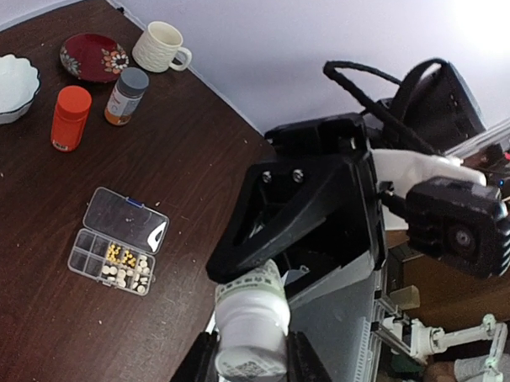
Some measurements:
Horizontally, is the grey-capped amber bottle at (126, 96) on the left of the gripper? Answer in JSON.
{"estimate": true}
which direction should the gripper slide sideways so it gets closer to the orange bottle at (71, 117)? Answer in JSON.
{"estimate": "left"}
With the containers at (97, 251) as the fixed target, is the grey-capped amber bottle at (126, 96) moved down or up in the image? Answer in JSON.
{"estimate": "down"}
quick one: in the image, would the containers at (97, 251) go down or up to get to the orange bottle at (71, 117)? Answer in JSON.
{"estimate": "up"}
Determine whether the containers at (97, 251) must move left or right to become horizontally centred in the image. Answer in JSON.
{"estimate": "right"}
